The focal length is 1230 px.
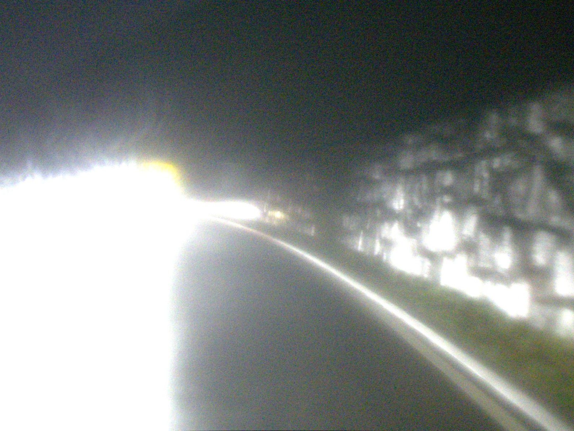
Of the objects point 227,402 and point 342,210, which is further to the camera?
point 342,210

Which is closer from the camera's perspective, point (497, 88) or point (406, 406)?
point (406, 406)

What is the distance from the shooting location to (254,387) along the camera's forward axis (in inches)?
386

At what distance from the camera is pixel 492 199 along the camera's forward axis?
54.3 feet

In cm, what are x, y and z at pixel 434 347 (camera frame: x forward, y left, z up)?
(1220, -147, -129)

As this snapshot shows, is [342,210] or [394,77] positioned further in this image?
[394,77]

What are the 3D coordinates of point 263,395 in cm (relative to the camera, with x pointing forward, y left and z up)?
(931, 17, -135)

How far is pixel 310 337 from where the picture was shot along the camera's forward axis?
1292cm

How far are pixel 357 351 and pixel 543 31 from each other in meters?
17.4

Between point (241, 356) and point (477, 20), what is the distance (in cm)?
2793

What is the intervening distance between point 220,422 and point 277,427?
39 cm

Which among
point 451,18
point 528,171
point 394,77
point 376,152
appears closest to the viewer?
point 528,171

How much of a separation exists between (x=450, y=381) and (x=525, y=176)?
475 centimetres

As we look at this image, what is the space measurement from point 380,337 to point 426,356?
4.83 feet

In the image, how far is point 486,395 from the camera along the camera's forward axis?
30.6 feet

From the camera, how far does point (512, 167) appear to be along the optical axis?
14836 millimetres

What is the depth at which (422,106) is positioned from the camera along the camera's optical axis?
42.9 meters

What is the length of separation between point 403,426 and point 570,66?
19.1m

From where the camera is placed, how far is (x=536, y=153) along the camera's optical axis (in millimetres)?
13886

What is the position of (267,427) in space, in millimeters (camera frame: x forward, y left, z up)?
(8084, 125, -1383)

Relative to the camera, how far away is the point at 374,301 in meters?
17.5

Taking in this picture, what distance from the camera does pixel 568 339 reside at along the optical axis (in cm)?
1092

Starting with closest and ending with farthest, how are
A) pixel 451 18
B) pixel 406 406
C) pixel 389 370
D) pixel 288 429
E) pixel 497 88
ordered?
pixel 288 429, pixel 406 406, pixel 389 370, pixel 497 88, pixel 451 18
